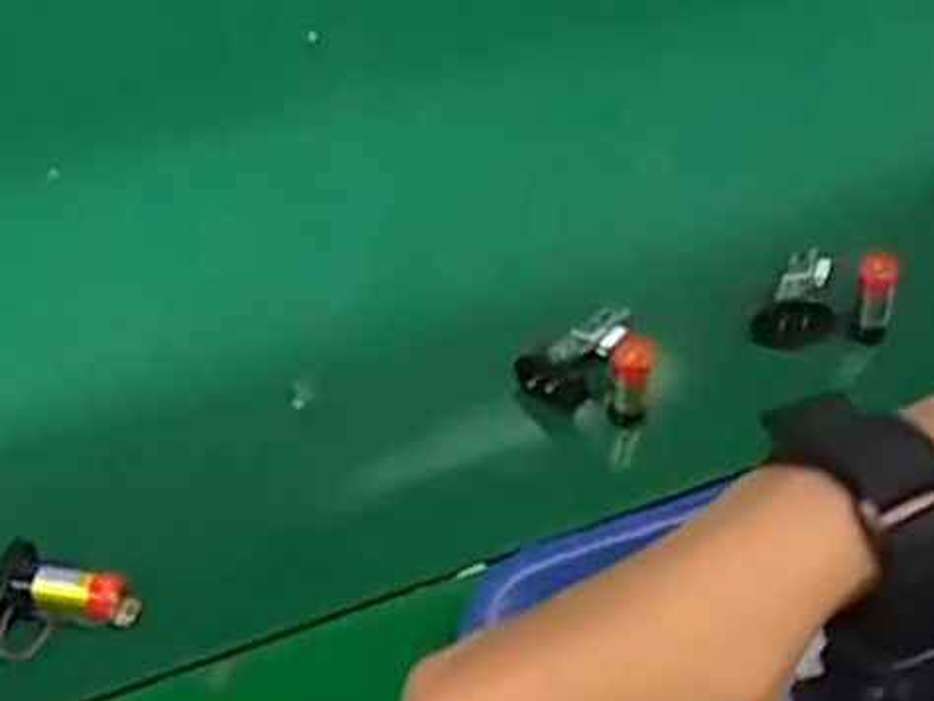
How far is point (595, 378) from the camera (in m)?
0.51
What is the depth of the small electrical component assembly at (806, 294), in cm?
55.1
